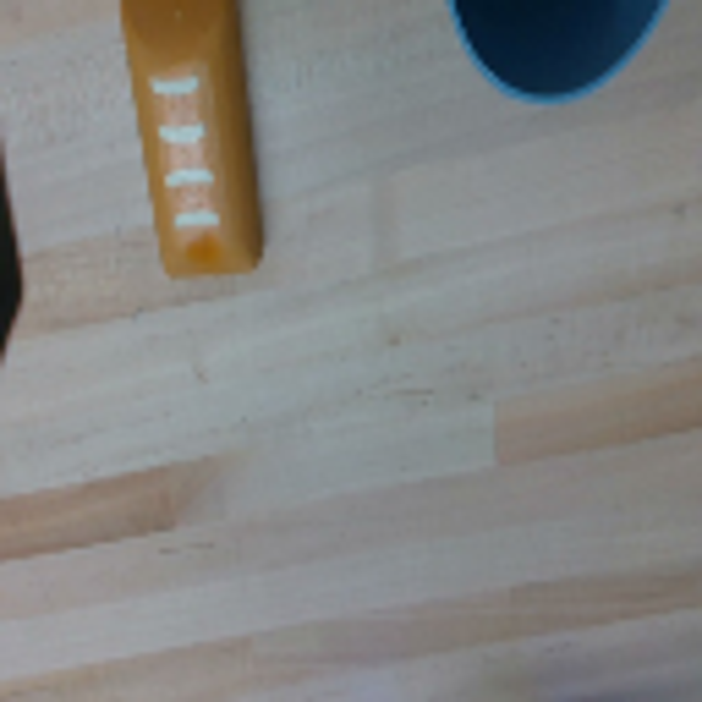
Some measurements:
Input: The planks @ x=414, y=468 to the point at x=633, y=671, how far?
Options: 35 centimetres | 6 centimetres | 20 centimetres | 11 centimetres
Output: 20 centimetres
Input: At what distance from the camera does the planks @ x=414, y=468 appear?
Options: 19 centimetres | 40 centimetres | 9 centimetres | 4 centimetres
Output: 40 centimetres
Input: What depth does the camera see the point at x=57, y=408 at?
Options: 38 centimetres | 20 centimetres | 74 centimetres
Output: 38 centimetres
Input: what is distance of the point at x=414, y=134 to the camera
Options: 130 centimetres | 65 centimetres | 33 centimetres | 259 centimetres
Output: 33 centimetres
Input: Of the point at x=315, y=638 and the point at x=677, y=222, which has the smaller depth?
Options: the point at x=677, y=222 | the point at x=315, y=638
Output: the point at x=677, y=222
